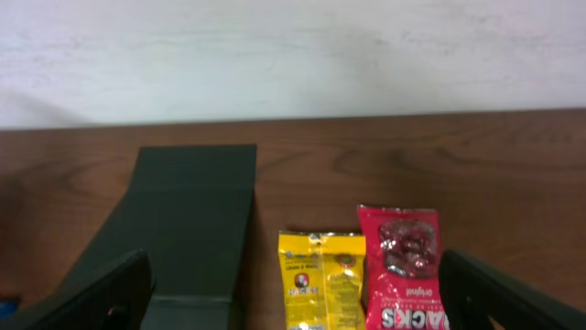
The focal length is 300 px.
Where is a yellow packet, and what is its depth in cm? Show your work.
Location: (320, 257)
Edges: (283, 281), (362, 281)
Apparent size = 362 - 283 = 79 px
Physical size ~ 9.8 cm
Depth = focal length * physical size / apparent size = 300 * 9.8 / 79 = 37.2 cm
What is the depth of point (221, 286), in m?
0.319
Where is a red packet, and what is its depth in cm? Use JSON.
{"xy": [399, 230], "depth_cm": 38.4}
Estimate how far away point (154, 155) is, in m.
0.493
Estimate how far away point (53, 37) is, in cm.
41.5
